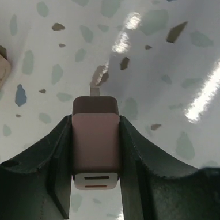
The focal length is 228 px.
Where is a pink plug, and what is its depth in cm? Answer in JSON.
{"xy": [94, 149], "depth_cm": 11.8}
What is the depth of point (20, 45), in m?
0.187
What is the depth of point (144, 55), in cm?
17.0
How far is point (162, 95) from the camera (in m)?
0.175
